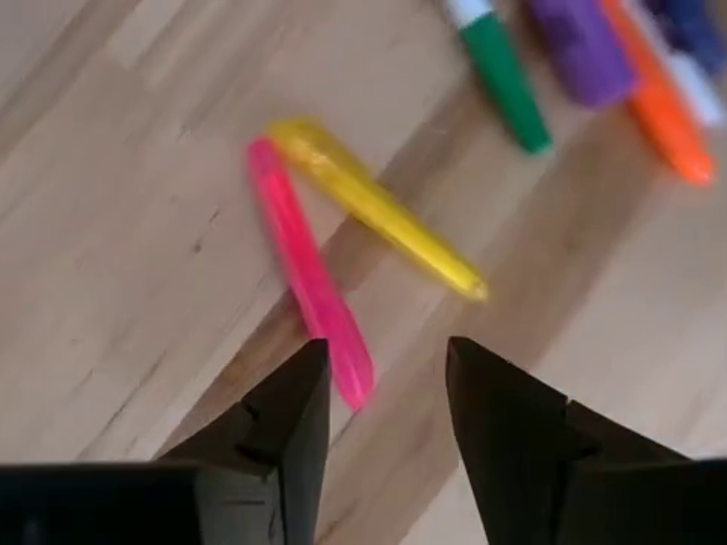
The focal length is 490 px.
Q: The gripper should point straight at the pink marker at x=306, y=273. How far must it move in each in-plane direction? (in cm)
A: left: 2.2 centimetres, then up: 0.1 centimetres
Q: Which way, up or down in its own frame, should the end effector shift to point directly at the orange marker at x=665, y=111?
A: up
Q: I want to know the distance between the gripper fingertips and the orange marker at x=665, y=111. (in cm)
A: about 13.7 centimetres
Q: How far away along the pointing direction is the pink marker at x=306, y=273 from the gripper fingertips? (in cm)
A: about 4.8 centimetres
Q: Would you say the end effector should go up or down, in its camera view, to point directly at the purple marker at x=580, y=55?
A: up
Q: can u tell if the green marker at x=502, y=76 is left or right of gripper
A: right
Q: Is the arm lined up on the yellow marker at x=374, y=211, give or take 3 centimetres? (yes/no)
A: yes
